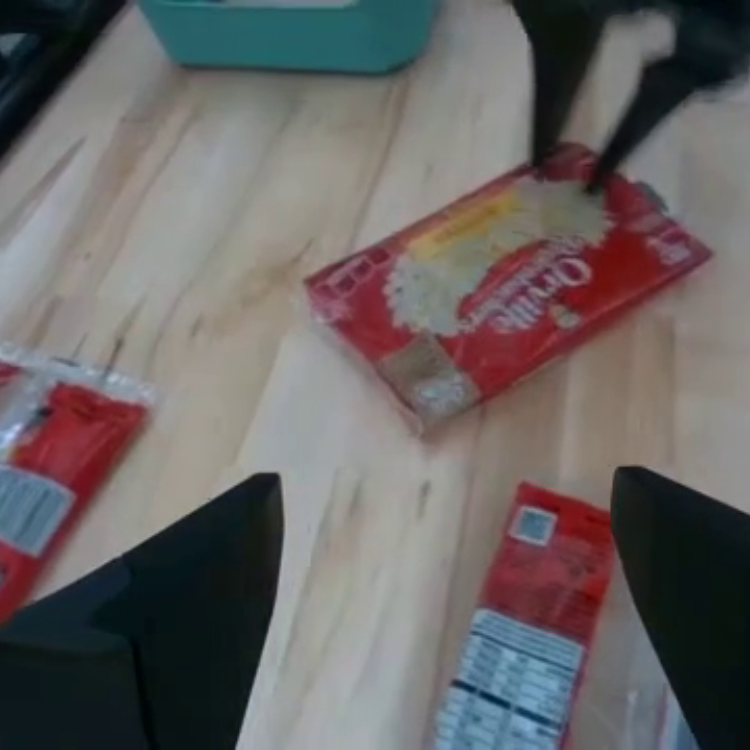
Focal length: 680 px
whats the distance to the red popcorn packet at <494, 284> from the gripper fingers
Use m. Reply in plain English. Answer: The red popcorn packet at <494, 284> is 0.208 m away.
